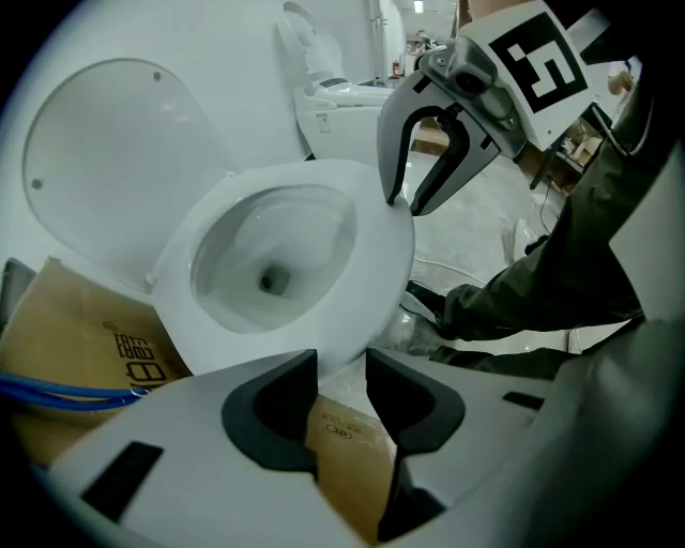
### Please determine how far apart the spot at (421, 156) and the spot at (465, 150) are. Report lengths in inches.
47.6 in

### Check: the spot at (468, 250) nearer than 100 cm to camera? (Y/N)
Y

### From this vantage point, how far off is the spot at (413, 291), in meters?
0.544 m

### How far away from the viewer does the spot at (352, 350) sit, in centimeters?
11.8 cm

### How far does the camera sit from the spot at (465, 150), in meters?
0.099 m

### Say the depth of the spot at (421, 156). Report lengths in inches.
37.2 in

